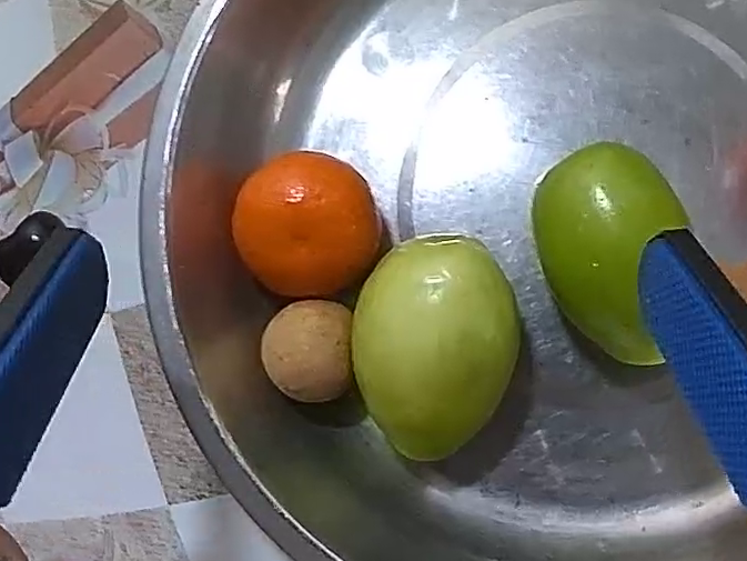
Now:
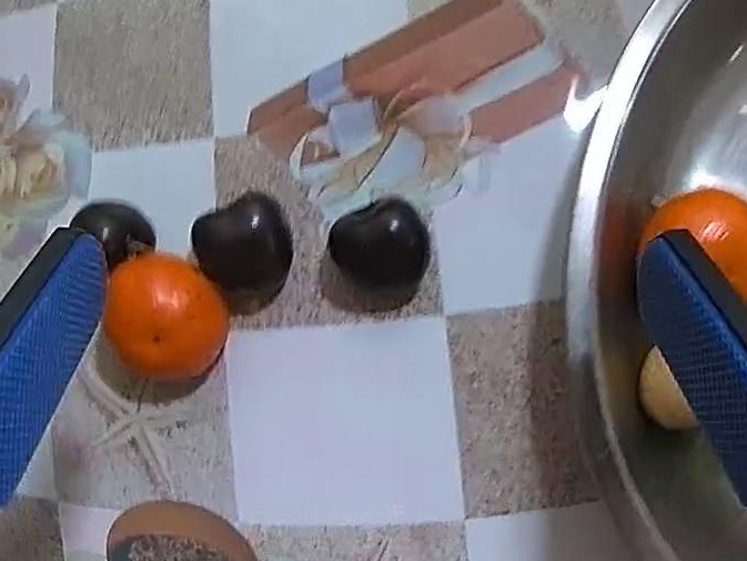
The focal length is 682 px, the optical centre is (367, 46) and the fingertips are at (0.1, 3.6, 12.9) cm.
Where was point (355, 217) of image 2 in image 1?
[12, 235]
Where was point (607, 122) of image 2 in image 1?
[165, 110]
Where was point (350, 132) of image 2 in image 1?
[20, 163]
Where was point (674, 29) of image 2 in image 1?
[226, 3]
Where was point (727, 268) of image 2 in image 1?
[297, 231]
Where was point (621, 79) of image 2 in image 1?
[177, 64]
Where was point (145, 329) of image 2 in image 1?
out of view
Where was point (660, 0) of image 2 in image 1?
out of view
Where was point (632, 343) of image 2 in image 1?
[251, 318]
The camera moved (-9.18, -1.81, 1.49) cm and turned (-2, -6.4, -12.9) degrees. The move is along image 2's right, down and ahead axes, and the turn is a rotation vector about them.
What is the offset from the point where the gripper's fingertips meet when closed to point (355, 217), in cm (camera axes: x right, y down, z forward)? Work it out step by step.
In image 1: (12, 235)
Lens distortion: too large to triangulate
Depth by eye ≈ 17.2 cm
Right of the camera = (x - centre x) * depth / focal length = (355 - 367) * 17.2 / 682 = -0.3 cm
Down from the camera = (y - centre y) * depth / focal length = (217 - 46) * 17.2 / 682 = 4.3 cm
Offset = (right, down, depth) - fingertips = (-0.3, 4.3, 17.2) - (0.1, 3.6, 12.9) = (-0.4, 0.7, 4.3) cm
If I closed now, would that point be between the fingertips? no
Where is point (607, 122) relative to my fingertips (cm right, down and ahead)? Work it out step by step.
In image 1: (165, 110)
Lens distortion: small
Without the rotation = (165, 110) rotated by (2, 6.4, 12.9) degrees = (239, 48)
Shift in x = 239 - 607 = -368 px
Pixels from centre = 239 - 367 = -128 px
Depth = (focal length * move right - pixels from centre * move ahead) / shift = (682 * (-9.18) - (-128) * 1.49) / (-368) = (-6260.76 - (-190.72)) / (-368) = -6070.04 / (-368) = 16.5 cm
Right of the camera ≈ 6.1 cm
Down from the camera ≈ 1.9 cm
Offset = (right, down, depth) - fingertips = (6.1, 1.9, 16.5) - (0.1, 3.6, 12.9) = (6.0, -1.7, 3.6) cm
If I closed now, would that point be between the fingertips? no
